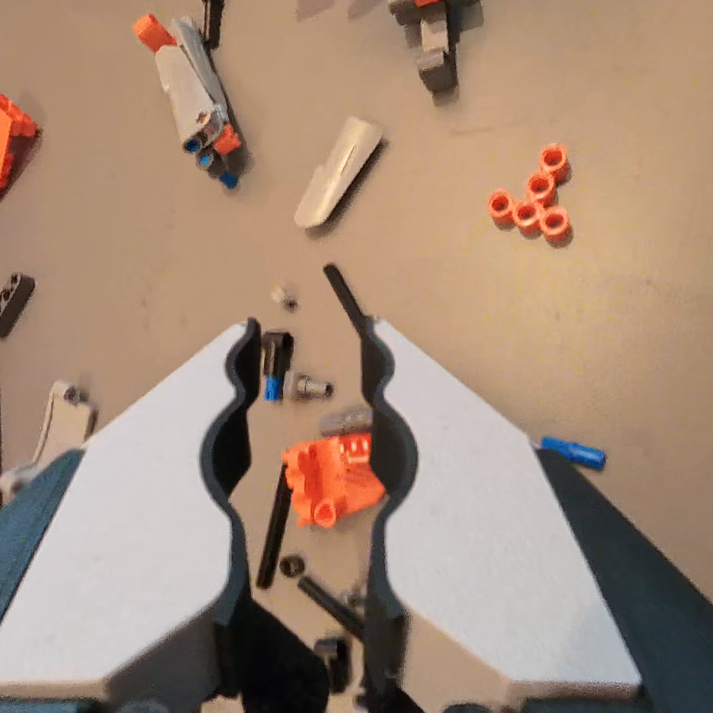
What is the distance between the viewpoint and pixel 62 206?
260 mm

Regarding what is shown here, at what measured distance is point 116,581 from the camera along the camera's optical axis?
0.070 meters

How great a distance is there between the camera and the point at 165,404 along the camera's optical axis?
0.101 meters

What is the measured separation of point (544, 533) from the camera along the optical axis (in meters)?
0.080

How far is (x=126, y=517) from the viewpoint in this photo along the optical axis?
0.258 ft

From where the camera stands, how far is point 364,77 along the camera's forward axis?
213 mm

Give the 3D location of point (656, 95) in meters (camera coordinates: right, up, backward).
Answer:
(0.080, 0.070, -0.178)

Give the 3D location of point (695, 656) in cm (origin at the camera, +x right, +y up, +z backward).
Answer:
(3.6, -3.2, -6.6)

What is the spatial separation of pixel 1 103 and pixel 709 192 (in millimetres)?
277

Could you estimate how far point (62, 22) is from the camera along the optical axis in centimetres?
27.5

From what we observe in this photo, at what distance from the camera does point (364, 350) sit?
0.125 metres

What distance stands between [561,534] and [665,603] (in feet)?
0.044

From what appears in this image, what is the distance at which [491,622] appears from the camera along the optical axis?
0.068m

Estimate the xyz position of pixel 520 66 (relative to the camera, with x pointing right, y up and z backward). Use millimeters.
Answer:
(48, 86, -193)
